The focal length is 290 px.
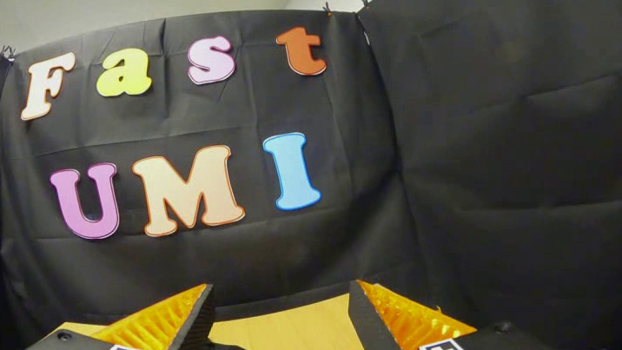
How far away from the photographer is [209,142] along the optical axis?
3.079 ft

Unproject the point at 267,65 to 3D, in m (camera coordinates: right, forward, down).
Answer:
(-0.160, 1.070, -0.502)

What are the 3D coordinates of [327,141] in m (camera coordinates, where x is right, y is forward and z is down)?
(0.066, 1.063, -0.144)

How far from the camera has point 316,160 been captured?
1035 mm

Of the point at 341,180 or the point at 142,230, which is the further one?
the point at 341,180

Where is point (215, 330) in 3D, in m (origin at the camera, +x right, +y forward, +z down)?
(-0.254, 0.661, 0.498)

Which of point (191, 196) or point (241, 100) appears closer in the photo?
point (191, 196)

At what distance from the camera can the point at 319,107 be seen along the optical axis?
1087mm

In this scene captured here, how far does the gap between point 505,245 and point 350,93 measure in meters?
0.87

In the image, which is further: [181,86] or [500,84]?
[181,86]

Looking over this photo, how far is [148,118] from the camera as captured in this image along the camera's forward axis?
0.88 m

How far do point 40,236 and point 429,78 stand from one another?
1.60m

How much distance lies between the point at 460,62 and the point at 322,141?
2.028 ft

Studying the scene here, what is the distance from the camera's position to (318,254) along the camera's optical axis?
3.245 ft

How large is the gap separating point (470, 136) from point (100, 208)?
4.194 feet

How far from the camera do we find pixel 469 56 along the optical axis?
31.70 inches

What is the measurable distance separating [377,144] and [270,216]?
527 millimetres

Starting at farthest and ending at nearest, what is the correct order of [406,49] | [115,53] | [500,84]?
[406,49]
[115,53]
[500,84]

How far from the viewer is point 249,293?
902 mm

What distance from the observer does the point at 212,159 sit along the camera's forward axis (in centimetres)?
92.5

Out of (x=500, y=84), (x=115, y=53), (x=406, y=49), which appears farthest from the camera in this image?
(x=406, y=49)

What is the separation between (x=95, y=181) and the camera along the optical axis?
77.6 cm

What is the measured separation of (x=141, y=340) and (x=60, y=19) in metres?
3.07
